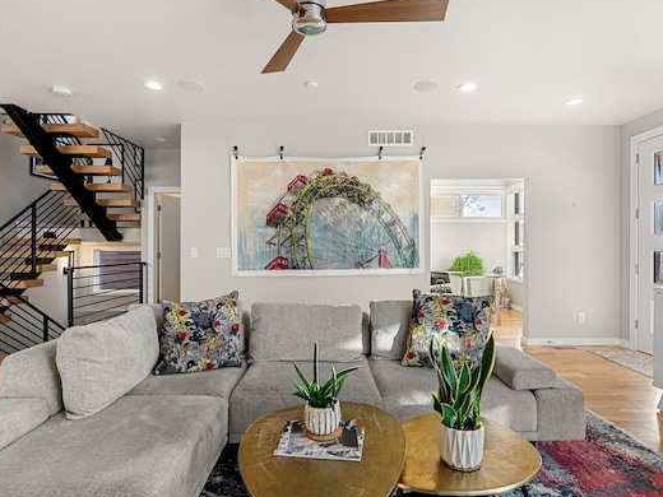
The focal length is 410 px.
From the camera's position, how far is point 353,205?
4675mm

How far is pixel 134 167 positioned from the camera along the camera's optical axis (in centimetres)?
614

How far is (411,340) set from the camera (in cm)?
261

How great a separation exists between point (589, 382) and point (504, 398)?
75.4 inches

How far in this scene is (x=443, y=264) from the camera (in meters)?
7.77

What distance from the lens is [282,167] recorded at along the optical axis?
185 inches

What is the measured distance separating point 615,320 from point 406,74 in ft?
12.7

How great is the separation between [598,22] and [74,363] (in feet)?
11.6

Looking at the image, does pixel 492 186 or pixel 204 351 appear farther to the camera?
pixel 492 186

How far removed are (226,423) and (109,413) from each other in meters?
0.55

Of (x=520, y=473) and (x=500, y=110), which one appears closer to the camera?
(x=520, y=473)

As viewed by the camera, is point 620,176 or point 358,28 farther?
point 620,176

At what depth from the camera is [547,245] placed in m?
4.78

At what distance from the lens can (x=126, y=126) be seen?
16.1 feet

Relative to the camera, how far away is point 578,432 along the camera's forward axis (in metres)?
2.21

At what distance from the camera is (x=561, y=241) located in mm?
4788

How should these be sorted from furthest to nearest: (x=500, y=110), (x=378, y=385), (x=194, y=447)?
1. (x=500, y=110)
2. (x=378, y=385)
3. (x=194, y=447)

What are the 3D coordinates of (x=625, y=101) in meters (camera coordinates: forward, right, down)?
(3.93, 2.90, -1.45)

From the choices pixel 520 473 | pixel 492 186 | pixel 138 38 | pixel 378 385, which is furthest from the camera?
pixel 492 186

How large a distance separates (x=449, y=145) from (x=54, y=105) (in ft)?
13.9

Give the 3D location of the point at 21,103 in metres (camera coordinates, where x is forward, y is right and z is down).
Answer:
(4.10, -3.11, -1.45)

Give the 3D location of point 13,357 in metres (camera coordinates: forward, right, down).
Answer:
(1.93, -1.49, 0.51)

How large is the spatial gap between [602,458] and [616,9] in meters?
2.62
